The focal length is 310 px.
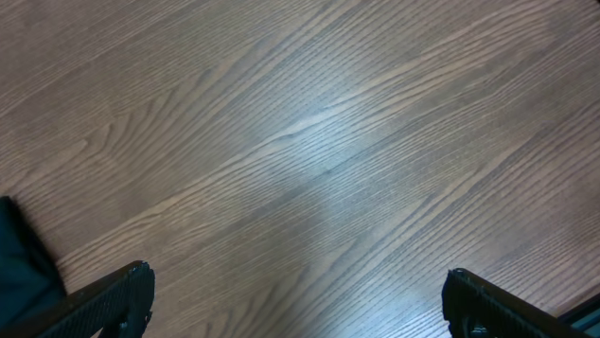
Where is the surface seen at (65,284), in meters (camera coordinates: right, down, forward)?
(-0.298, 0.147, 0.388)

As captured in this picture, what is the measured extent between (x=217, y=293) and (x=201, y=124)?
214 millimetres

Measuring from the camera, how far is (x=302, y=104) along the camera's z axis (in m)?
0.40

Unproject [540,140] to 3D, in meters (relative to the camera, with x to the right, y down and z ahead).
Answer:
(0.307, -0.036, 0.387)

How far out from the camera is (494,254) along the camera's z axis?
0.38 m

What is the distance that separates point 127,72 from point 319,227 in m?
0.32

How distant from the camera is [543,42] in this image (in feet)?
1.30

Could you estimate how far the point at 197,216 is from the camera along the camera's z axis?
15.35 inches

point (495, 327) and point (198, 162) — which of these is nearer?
point (495, 327)

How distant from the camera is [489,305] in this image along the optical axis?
0.240ft

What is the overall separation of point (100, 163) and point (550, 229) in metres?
0.58

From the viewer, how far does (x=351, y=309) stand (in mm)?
378

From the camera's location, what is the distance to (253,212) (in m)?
0.39

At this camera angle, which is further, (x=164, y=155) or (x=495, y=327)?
(x=164, y=155)

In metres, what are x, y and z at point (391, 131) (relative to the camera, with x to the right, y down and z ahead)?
(0.116, -0.048, 0.392)

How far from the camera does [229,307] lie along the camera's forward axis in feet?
1.25

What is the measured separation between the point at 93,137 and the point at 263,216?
0.25 m

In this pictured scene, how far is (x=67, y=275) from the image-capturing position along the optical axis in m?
0.39

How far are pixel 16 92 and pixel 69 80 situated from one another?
0.236 ft

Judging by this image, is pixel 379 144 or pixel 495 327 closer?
pixel 495 327
